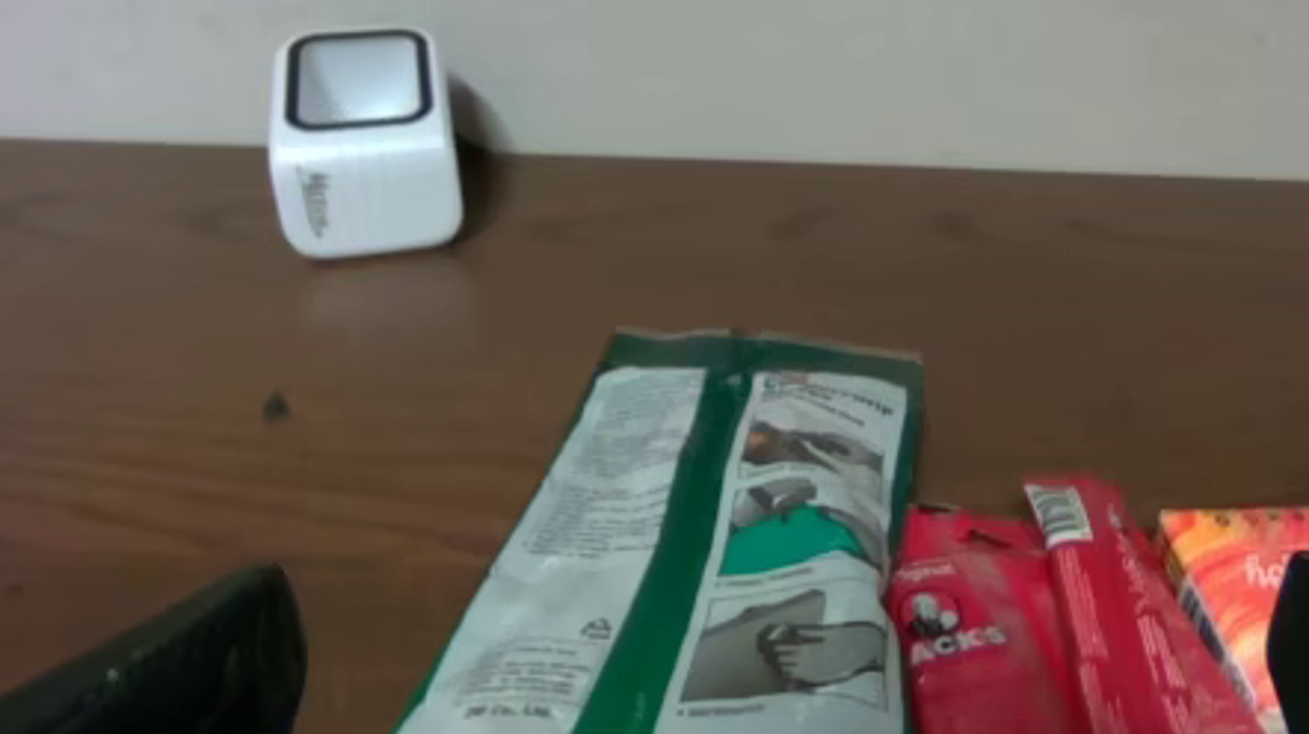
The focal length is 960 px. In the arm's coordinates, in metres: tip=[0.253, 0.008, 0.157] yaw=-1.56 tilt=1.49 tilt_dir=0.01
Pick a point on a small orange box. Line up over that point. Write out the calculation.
Small orange box: at (1233, 549)
Going straight down, the gripper lands: below the picture
Gap right in the picture ≈ 0.144 m
Gap up in the picture ≈ 0.158 m
Picture right, in the arm's axes = (cos(yaw), sin(yaw)) = (cos(-1.56), sin(-1.56)) = (0.011, -1.000)
Picture up, in the arm's axes = (-sin(yaw), cos(yaw)) = (1.000, 0.011)
Move = gap right * picture right + gap up * picture up = 0.144 * (0.011, -1.000) + 0.158 * (1.000, 0.011) = (0.160, -0.142) m
Target = tip + move = (0.253, 0.008) + (0.160, -0.142) = (0.413, -0.134) m
Length of the move = sqrt(0.160^2 + (-0.142)^2) = 0.214 m
Already lined up (within 0.02 m)? 0.214 >= 0.02, so no
